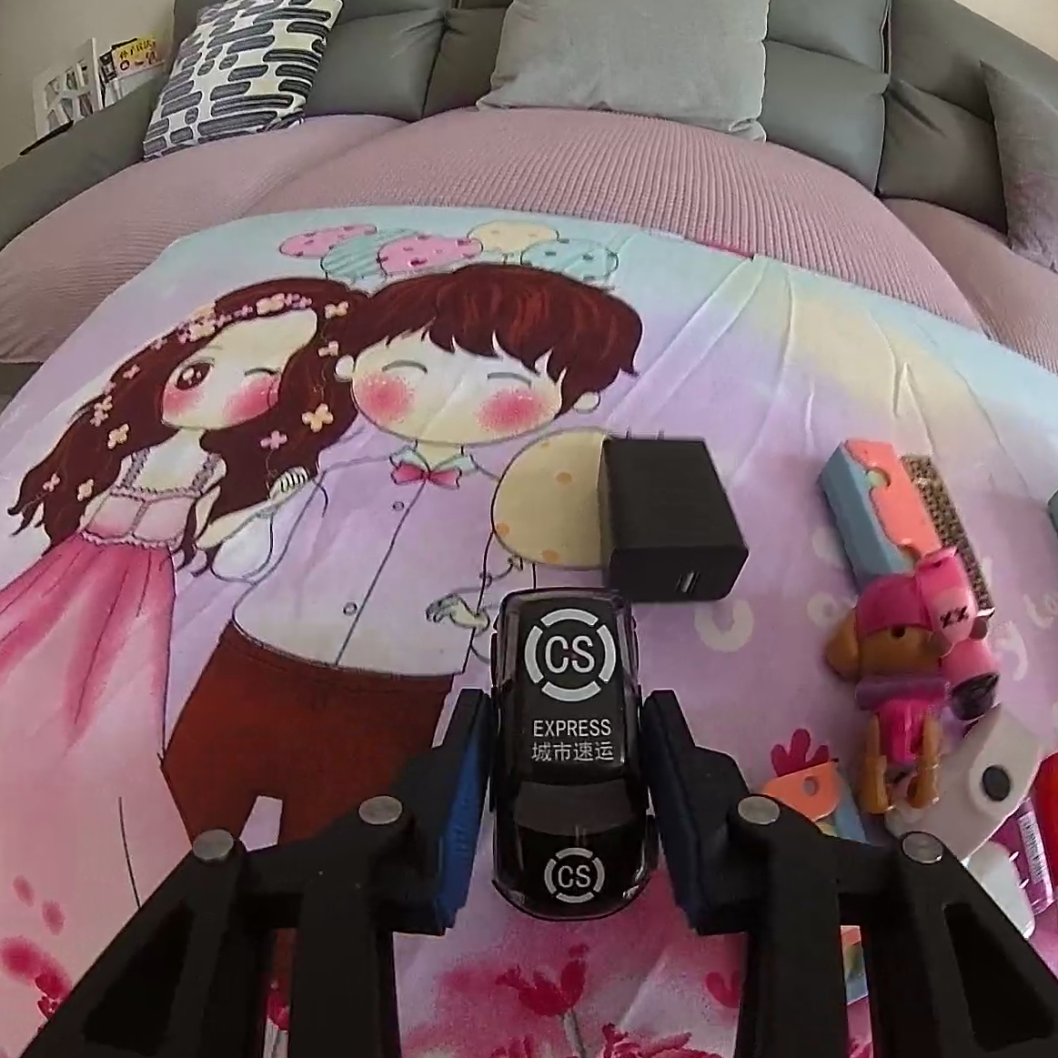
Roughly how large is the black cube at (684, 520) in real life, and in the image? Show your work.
Physical size: about 4.2 cm
Opposite edges: (601, 520), (736, 520)
Apparent size = 736 - 601 = 135 px
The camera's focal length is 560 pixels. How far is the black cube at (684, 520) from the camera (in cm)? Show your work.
Depth = focal length * physical size / apparent size = 560 * 4.2 / 135 = 17.4 cm
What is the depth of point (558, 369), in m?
0.233
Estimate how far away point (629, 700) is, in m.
0.103
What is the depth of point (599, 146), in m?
0.469
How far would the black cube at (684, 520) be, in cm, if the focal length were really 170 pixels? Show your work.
Depth = focal length * physical size / apparent size = 170 * 4.2 / 135 = 5.3 cm
